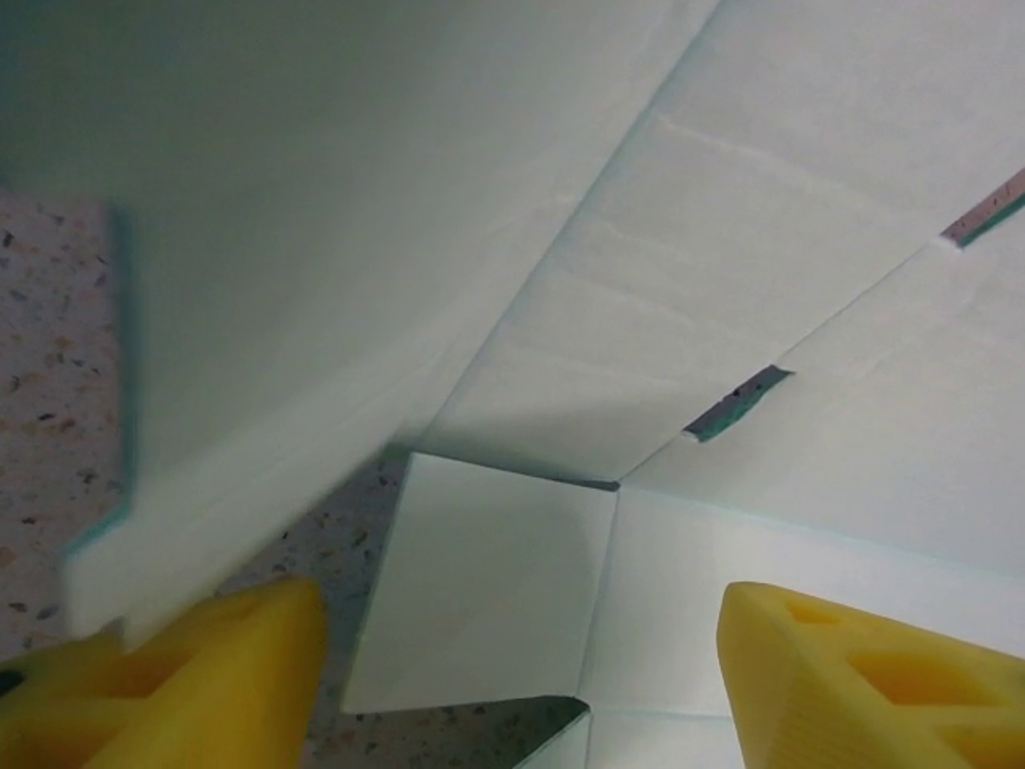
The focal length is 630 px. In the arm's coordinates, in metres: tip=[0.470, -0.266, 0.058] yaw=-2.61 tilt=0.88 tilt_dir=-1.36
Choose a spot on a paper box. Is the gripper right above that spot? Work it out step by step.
Paper box: pixel (582, 300)
Where the gripper would land: (508, 612)
Gap right in the picture ≈ -0.006 m (measured parallel to the ground, though from here the point appears right of the landing spot)
Gap up in the picture ≈ 0.034 m
Picture right, in the arm's axes = (cos(yaw), sin(yaw)) = (cos(-2.61), sin(-2.61)) = (-0.862, -0.507)
Picture up, in the arm's axes = (-sin(yaw), cos(yaw)) = (0.507, -0.862)
Move = gap right · picture right + gap up · picture up = -0.006 · (-0.862, -0.507) + 0.034 · (0.507, -0.862) = (0.022, -0.026) m
New position = tip + move = (0.470, -0.266) + (0.022, -0.026) = (0.492, -0.292) m
Length of the move = √(0.022² + (-0.026)²) = 0.034 m
Lined up (within 0.02 m)? 0.034 ≥ 0.02, so no
